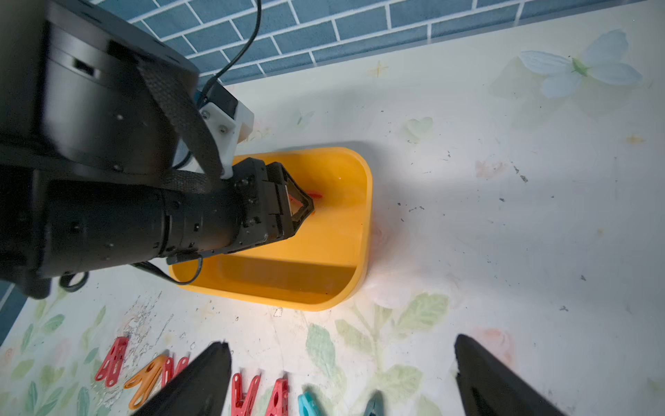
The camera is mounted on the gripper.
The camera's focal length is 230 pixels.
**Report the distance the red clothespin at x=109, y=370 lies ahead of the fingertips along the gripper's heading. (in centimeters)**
13.7 centimeters.

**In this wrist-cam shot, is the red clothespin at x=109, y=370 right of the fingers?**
No

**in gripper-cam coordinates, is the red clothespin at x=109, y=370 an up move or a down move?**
It's down.

